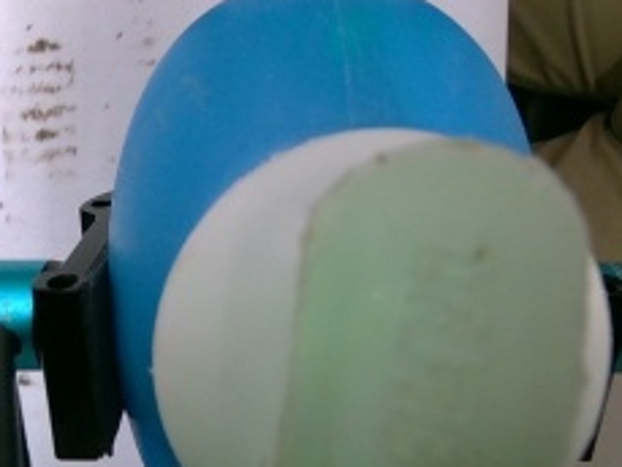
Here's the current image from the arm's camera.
Along the camera's viewing axis, point column 169, row 414 is 68 mm out.
Along the camera's viewing axis, point column 1, row 134 is 292 mm out.
Along the camera's viewing axis, point column 137, row 251 is 82 mm out.
Along the camera's viewing axis, point column 522, row 446 is 65 mm out.
Along the camera's viewing axis, point column 82, row 166 is 299 mm out.
Along the camera's viewing axis, point column 71, row 210 is 301 mm out.
From where the picture was taken, point column 134, row 169 is about 84 mm away.
